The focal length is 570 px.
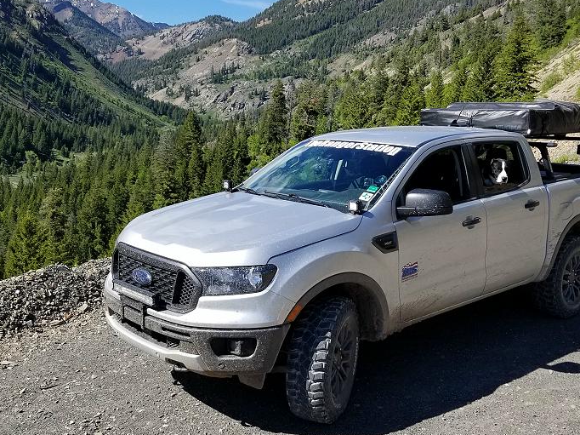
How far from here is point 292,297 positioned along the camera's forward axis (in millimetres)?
4314

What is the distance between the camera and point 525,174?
6.39 m

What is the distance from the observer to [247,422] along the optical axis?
4.75 metres

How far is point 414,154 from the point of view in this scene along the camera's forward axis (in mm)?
5439

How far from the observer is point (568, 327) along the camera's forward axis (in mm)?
6748

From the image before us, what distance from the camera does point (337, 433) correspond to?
181 inches

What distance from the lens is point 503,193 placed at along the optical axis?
6.02m

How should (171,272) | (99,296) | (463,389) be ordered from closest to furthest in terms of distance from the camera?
(171,272), (463,389), (99,296)

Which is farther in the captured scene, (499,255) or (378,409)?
(499,255)

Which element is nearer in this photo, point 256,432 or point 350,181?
point 256,432

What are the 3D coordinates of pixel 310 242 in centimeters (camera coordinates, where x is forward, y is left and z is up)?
(449, -16, -19)

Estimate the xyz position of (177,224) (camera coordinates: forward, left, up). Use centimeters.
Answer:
(494, 96, -6)

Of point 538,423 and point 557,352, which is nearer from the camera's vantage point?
point 538,423

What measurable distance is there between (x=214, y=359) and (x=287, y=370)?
60 centimetres

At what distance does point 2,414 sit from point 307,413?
8.36ft

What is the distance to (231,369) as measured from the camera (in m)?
4.31

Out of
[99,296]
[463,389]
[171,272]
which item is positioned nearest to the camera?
[171,272]

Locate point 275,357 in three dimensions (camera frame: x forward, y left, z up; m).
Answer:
(4.36, 0.11, -1.06)

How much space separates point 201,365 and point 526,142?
14.6 ft

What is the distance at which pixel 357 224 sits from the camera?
4.79 meters

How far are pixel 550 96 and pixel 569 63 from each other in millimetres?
12263

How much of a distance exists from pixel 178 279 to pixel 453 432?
2495 millimetres

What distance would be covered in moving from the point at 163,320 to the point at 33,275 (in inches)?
170
